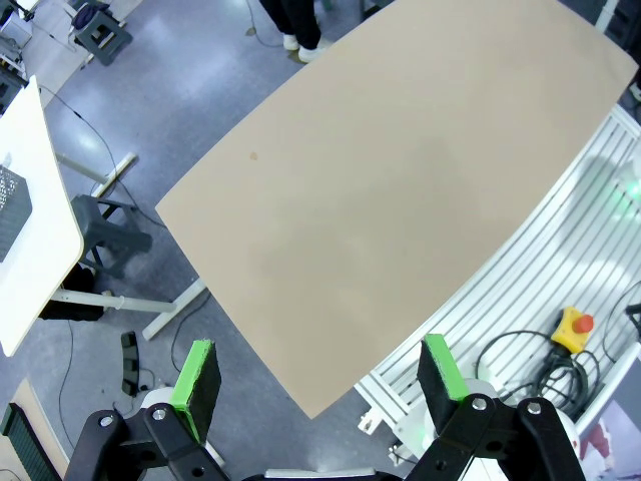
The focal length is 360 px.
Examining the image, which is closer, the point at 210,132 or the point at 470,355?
the point at 470,355

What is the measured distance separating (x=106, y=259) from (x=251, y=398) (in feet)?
3.898

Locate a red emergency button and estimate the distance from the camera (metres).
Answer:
(577, 325), 0.594 metres

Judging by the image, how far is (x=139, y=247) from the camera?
1815 mm

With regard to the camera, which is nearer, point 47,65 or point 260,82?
point 260,82

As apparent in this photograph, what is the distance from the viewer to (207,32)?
82.96 inches

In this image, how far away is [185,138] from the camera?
1.946m

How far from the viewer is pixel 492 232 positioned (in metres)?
0.628

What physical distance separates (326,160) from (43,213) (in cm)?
93.0

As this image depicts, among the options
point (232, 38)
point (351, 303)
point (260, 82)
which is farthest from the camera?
point (232, 38)

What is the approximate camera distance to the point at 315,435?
148.7 cm

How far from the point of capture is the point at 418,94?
2.362ft

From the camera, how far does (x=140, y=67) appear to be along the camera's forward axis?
7.201 feet

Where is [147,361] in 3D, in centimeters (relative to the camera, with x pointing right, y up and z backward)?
(-92.4, -61.6, -175.5)

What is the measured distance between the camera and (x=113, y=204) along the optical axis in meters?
1.810

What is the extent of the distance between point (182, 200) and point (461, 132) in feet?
2.071

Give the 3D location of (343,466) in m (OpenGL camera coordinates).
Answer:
(0.109, -0.984, -1.431)

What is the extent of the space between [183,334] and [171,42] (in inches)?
78.39
